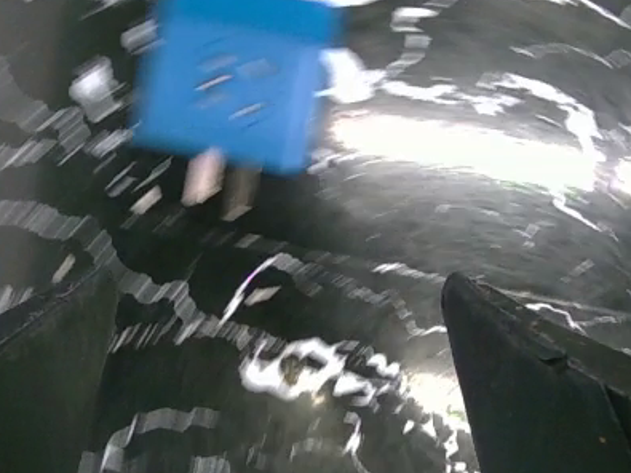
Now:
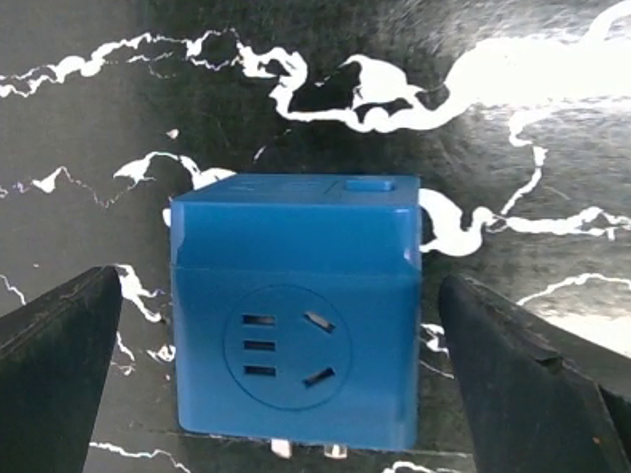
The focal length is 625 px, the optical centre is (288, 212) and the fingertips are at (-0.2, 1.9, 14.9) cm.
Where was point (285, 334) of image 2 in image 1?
[237, 71]
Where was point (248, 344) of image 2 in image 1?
[209, 74]
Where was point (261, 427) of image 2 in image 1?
[201, 137]
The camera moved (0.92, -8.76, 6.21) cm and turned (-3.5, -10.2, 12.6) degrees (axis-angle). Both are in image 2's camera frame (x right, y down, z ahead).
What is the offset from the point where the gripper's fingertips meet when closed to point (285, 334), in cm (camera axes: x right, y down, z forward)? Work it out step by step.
In image 1: (237, 71)
Lens distortion: small
With the camera's turn undone = (237, 71) rotated by (3.5, 10.2, -12.6) degrees = (314, 34)
Shift in y = 34 − 334 = -300 px
Pixels from centre = 34 − 212 = -178 px
Depth = (focal length × move down − pixels from centre × move ahead) ÷ shift = (625 × (-8.76) − (-178) × 6.21) ÷ (-300) = (-5475 − (-1105.38)) ÷ (-300) = -4369.62 ÷ (-300) = 14.6 cm
Right of the camera = (x − centre x) × depth ÷ focal length = (285 − 288) × 14.6 ÷ 625 = -0.1 cm
Down from the camera = (y − centre y) × depth ÷ focal length = (334 − 212) × 14.6 ÷ 625 = 2.8 cm
Offset = (right, down, depth) − fingertips = (-0.1, 2.8, 14.6) − (-0.2, 1.9, 14.9) = (0.1, 0.9, -0.3) cm
Between the fingers? yes
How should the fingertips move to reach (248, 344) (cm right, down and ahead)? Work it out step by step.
In image 1: (209, 74)
Lens distortion: small
With the camera's turn undone = (209, 74) rotated by (3.5, 10.2, -12.6) degrees = (287, 44)
Shift in y = 44 − 344 = -300 px
Pixels from centre = 44 − 212 = -168 px
Depth = (focal length × move down − pixels from centre × move ahead) ÷ shift = (625 × (-8.76) − (-168) × 6.21) ÷ (-300) = (-5475 − (-1043.28)) ÷ (-300) = -4431.72 ÷ (-300) = 14.8 cm
Right of the camera = (x − centre x) × depth ÷ focal length = (248 − 288) × 14.8 ÷ 625 = -0.9 cm
Down from the camera = (y − centre y) × depth ÷ focal length = (344 − 212) × 14.8 ÷ 625 = 3.1 cm
Offset = (right, down, depth) − fingertips = (-0.9, 3.1, 14.8) − (-0.2, 1.9, 14.9) = (-0.7, 1.2, -0.1) cm
Between the fingers? yes
